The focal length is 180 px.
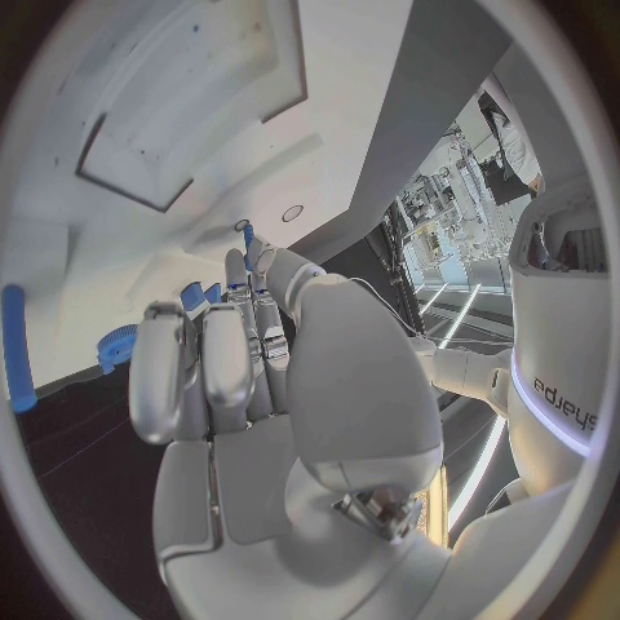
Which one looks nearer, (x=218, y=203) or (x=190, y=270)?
(x=218, y=203)

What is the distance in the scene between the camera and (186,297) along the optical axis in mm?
153

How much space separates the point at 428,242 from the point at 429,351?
3388 millimetres

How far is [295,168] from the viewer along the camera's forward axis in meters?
0.107

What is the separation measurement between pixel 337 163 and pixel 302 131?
0.191ft

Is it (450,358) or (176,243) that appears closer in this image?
(176,243)

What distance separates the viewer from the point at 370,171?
0.167 m

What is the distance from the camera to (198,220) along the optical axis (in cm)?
9.3

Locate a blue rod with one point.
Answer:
(16, 346)

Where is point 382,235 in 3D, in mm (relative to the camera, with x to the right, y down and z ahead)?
(350, -261, 702)

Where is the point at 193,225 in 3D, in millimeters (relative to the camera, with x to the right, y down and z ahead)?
(-71, -43, 94)

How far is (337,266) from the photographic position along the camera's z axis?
67.3cm

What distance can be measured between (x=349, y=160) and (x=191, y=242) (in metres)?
0.141

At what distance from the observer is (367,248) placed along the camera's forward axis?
26.49 inches

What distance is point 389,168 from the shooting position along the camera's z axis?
0.600 ft

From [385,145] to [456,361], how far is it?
1.400 ft

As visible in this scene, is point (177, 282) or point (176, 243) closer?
point (176, 243)

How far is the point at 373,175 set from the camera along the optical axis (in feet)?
0.598
